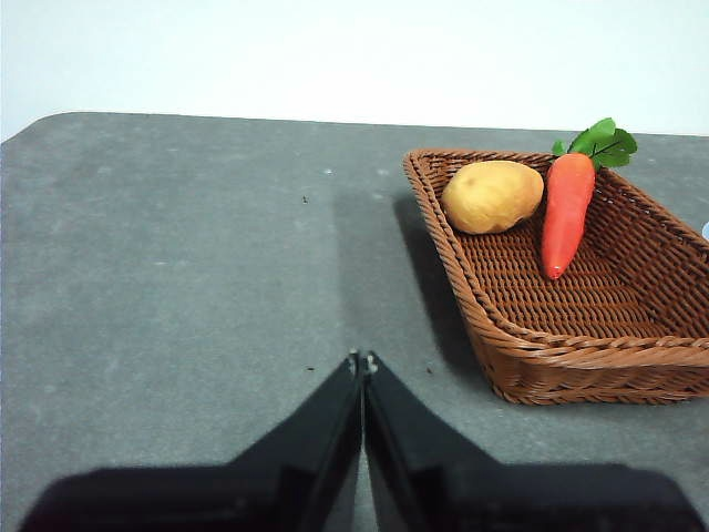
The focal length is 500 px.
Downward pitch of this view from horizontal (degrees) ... 32 degrees
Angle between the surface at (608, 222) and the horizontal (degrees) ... 71 degrees
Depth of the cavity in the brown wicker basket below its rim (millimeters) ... 55 millimetres
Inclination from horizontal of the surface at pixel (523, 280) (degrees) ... 1 degree
